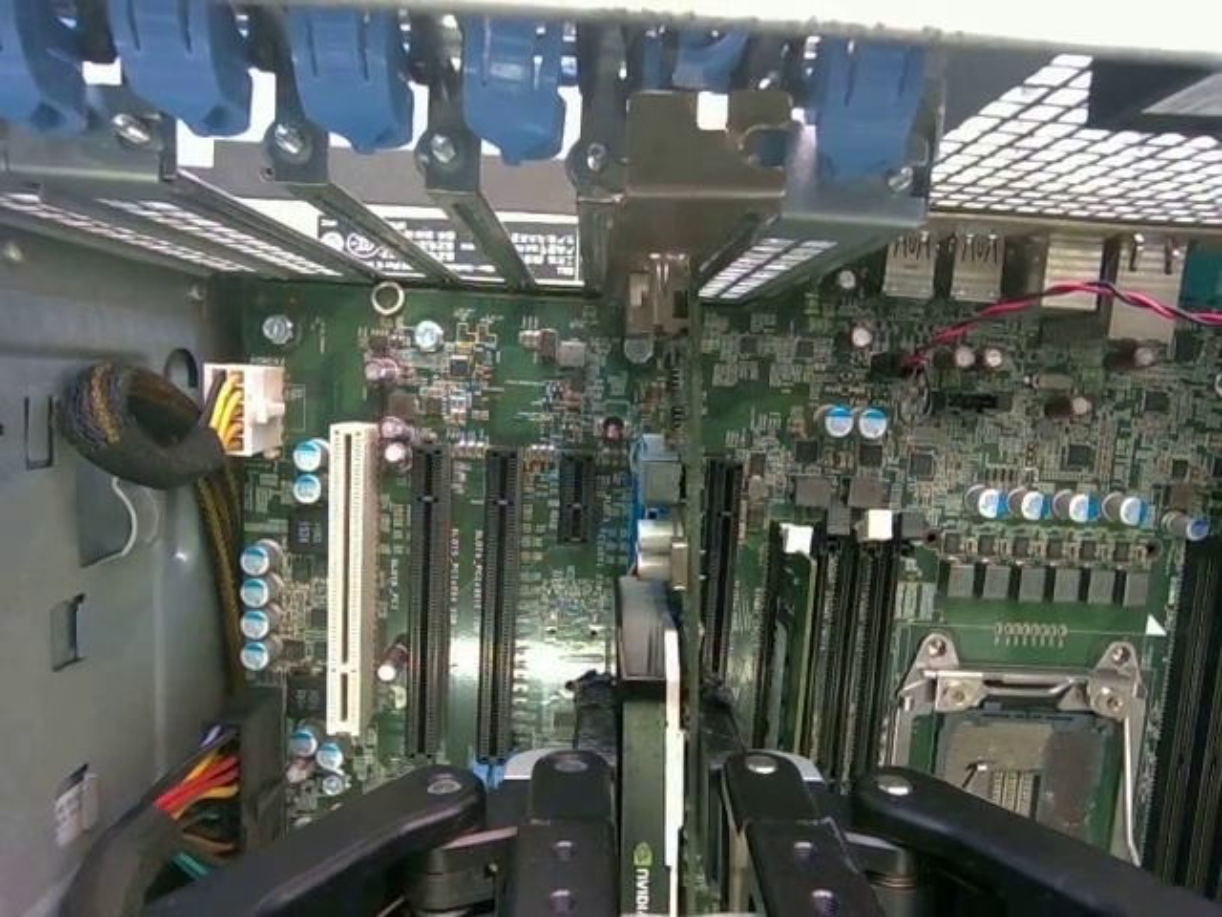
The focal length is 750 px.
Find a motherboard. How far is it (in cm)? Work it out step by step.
Location: (944, 543)
Edges: (247, 526), (1182, 569)
Span in pixels = sqrt((1182 - 247)^2 + (569 - 526)^2) = 936 px
True span: about 27.3 cm
Distance from the camera = focal length * true span / span in pixels = 750 * 27.3 / 936 = 21.9 cm
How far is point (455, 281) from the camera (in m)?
0.202
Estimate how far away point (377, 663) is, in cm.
21.6
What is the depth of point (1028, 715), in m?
0.222
